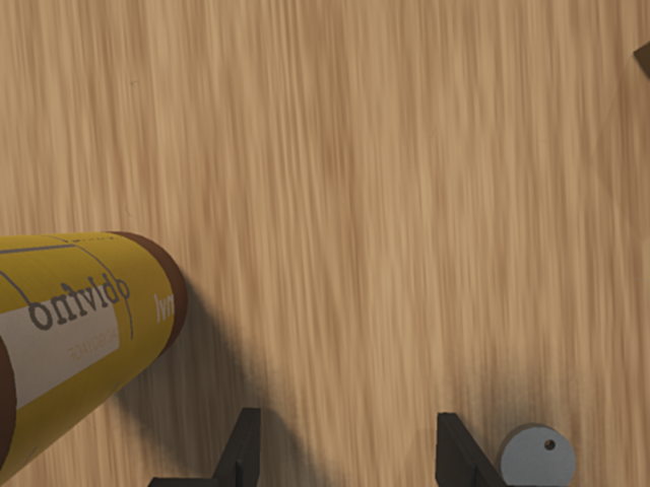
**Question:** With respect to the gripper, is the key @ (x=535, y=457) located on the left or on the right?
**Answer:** right

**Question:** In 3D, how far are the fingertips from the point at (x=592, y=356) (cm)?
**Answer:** 9.1 cm away.

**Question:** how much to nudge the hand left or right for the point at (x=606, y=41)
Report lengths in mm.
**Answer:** It's 89 mm right.

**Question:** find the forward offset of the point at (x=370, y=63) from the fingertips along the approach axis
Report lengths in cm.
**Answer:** Approx. 1.2 cm.

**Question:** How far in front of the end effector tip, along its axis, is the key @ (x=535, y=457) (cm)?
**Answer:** 0.8 cm from the fingertips.

